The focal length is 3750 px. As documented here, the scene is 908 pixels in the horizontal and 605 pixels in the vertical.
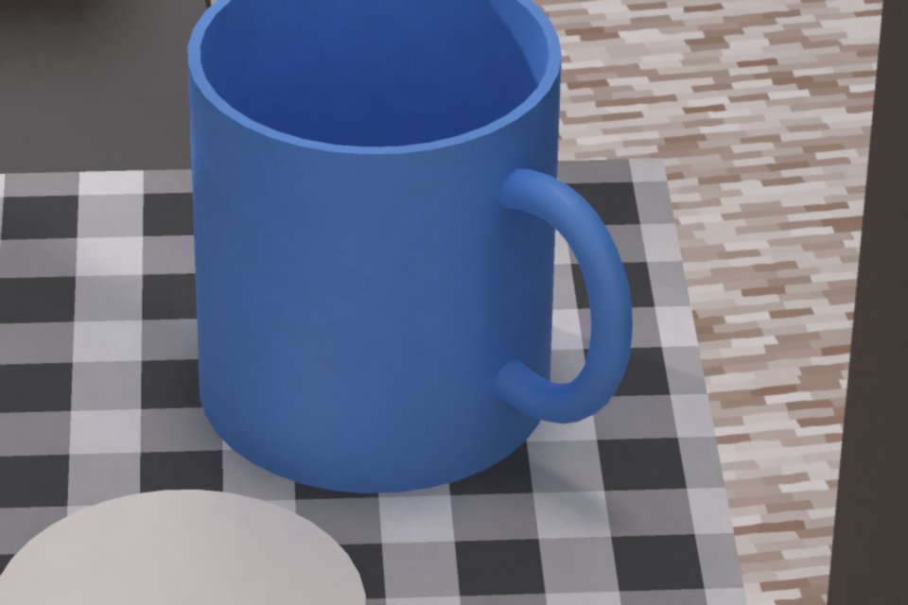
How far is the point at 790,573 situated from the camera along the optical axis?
2129 mm

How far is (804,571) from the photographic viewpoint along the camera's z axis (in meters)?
2.130

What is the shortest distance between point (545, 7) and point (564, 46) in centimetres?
5.3

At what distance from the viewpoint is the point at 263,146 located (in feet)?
2.902

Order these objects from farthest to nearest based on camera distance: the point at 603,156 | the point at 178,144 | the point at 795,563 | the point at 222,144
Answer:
1. the point at 603,156
2. the point at 795,563
3. the point at 178,144
4. the point at 222,144

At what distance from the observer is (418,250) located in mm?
894

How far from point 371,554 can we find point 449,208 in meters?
0.090

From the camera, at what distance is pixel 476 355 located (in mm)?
921

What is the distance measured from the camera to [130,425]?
37.68 inches

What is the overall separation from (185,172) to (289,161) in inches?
6.77

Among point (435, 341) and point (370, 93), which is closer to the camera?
point (435, 341)

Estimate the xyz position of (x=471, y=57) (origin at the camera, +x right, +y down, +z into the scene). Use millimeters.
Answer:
(4, -63, 955)

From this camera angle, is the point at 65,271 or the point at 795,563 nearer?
the point at 65,271

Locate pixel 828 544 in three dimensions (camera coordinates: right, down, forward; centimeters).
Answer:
(21.5, 13.9, 214.9)

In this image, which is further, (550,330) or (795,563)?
(795,563)

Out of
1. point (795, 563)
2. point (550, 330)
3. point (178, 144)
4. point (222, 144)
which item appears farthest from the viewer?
point (795, 563)

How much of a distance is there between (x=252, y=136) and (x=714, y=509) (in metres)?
0.152

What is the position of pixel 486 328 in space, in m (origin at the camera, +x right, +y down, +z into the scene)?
(0.008, 0.006, 0.918)

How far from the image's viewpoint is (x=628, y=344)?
2.946 feet

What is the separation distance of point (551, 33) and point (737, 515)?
127.2cm

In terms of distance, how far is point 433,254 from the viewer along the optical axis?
0.896 metres

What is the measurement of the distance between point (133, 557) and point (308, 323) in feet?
0.232

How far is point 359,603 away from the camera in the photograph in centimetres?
89.6
